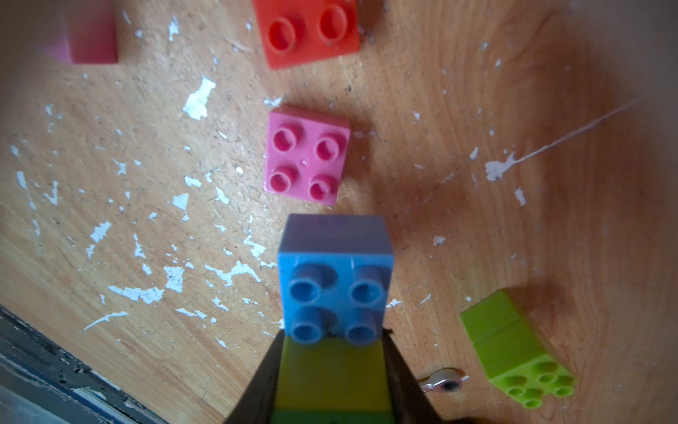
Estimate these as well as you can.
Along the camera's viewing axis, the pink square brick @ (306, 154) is 9.4 centimeters out.
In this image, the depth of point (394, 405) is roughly 6.3 centimeters.
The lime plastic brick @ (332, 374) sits 6.8 centimeters from the camera.
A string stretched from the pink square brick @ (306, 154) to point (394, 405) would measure 8.0 centimeters.
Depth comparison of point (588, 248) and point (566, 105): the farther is point (588, 248).
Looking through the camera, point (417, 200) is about 12.2 centimeters away.
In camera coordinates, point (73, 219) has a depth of 13.9 centimeters.
